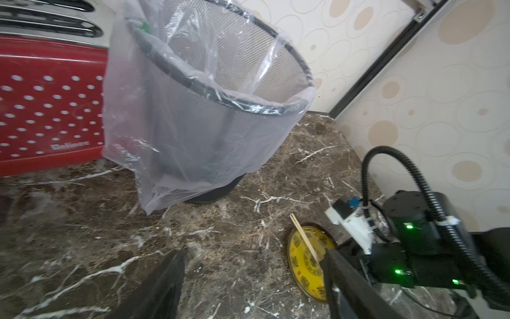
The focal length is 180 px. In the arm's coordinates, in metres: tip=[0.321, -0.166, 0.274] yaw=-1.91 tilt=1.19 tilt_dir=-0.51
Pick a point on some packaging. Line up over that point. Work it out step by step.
Packaging: at (209, 89)
Going straight down, the gripper lands at: (189, 296)
Offset right in the picture: about -0.042 m, after correcting for the viewing angle (in raw pixels, the point is right of the landing spot)
Offset up in the picture: about 0.115 m
Picture right, in the arm's axes = (cos(yaw), sin(yaw)) = (cos(-1.91), sin(-1.91)) = (-0.333, -0.943)
Picture up, in the arm's axes = (-sin(yaw), cos(yaw)) = (0.943, -0.333)
Move = offset right * picture right + offset up * picture up = -0.042 * (-0.333, -0.943) + 0.115 * (0.943, -0.333) = (0.122, 0.001) m
Goal = tip + move = (0.321, -0.166) + (0.122, 0.001) = (0.443, -0.165) m
Length of the move = sqrt(0.122^2 + 0.001^2) = 0.122 m
Lined up to begin with (within 0.02 m)? 0.122 >= 0.02, so no
